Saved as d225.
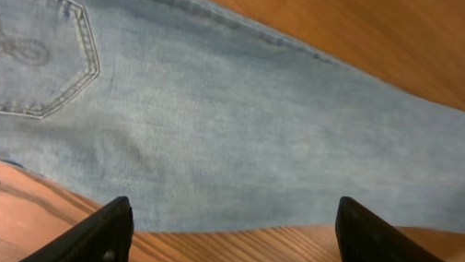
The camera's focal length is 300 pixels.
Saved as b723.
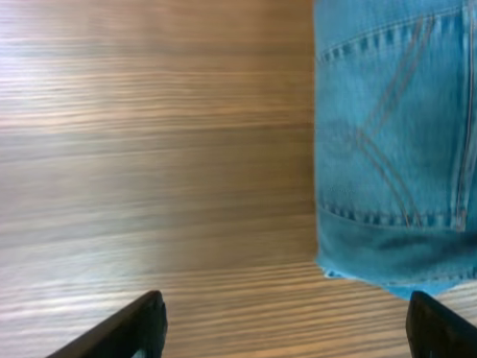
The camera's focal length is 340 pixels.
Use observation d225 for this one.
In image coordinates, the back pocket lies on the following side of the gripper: left.
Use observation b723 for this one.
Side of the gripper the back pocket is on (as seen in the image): right
